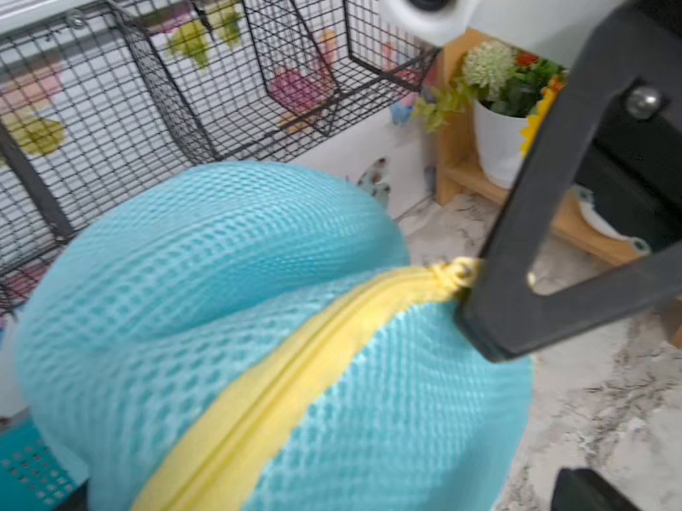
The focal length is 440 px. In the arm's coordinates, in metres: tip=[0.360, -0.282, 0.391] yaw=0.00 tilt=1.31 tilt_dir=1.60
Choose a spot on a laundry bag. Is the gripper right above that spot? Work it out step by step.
Laundry bag: at (279, 408)
Spot straight below the gripper: (345, 487)
Offset right in the picture ~ -0.006 m
Offset up in the picture ~ -0.002 m
Picture right, in the arm's axes = (cos(yaw), sin(yaw)) = (cos(0.00), sin(0.00)) = (1.000, 0.000)
Picture up, in the arm's axes = (-sin(yaw), cos(yaw)) = (0.000, 1.000)
Move = offset right * picture right + offset up * picture up = -0.006 * (1.000, 0.000) + (-0.002) * (0.000, 1.000) = (-0.006, -0.002) m
Target = tip + move = (0.360, -0.282) + (-0.006, -0.002) = (0.354, -0.284) m
Distance to move = sqrt((-0.006)**2 + (-0.002)**2) = 0.006 m
Lined up (within 0.02 m)? 0.006 < 0.02, so yes
